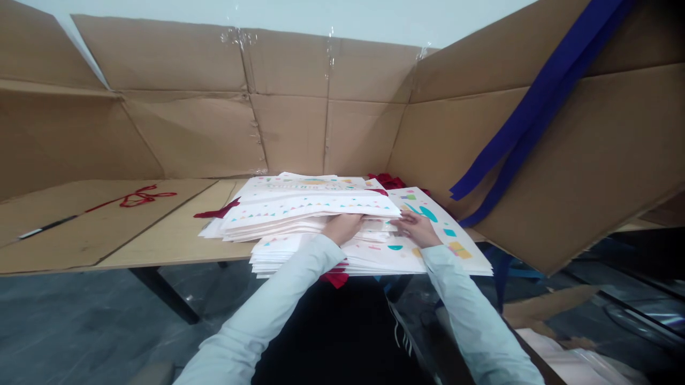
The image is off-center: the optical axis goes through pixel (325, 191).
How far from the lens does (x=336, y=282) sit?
32.5 centimetres

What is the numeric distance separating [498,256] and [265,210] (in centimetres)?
66.6

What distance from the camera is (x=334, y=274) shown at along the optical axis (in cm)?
32.8

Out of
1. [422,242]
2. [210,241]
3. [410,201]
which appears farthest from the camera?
[410,201]

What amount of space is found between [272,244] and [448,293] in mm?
343

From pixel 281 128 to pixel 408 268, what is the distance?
0.758 meters

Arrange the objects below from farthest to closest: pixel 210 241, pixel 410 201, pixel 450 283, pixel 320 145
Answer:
pixel 320 145, pixel 410 201, pixel 210 241, pixel 450 283

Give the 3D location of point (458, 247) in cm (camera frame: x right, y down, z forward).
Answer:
(31.2, 17.3, 39.6)

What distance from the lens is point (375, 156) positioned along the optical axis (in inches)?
33.46

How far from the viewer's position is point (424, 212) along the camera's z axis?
51.5 cm

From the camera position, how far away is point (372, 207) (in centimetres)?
37.2

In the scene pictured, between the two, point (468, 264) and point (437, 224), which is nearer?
point (468, 264)

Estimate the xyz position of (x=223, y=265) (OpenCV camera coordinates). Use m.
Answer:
(-0.627, 0.608, 1.050)

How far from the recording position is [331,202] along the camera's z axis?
390 mm

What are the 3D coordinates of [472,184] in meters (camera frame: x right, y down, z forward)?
(0.361, -0.024, 0.413)

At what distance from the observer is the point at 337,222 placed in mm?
340

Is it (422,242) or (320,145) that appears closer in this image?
(422,242)

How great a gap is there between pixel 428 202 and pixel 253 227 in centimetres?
54.3

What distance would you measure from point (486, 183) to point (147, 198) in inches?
41.13

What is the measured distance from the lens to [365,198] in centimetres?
41.4

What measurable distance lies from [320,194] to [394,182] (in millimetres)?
456

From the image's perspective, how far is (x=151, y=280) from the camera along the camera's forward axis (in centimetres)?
54.5

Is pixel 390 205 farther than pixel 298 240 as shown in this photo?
Yes
